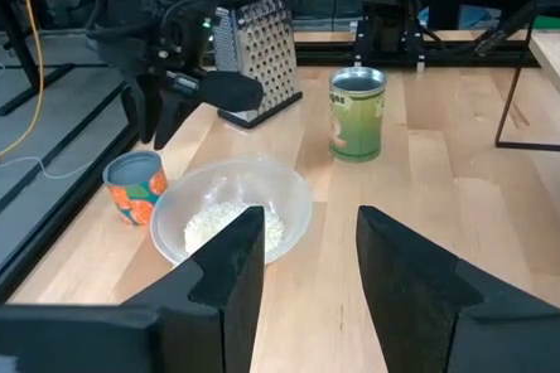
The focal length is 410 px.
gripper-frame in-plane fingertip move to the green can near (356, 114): right: 8.7 centimetres and down: 6.7 centimetres
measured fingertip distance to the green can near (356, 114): 38.0 centimetres
